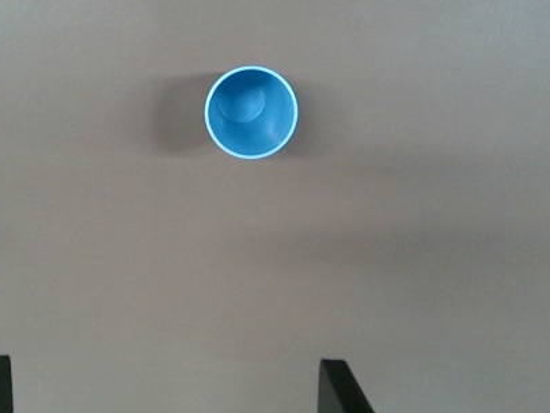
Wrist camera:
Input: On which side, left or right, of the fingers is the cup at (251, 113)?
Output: Right
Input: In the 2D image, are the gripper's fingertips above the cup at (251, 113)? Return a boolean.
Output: False
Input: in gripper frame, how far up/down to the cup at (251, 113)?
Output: Up by 8.2cm
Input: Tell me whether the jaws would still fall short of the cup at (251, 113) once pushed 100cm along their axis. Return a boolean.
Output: False
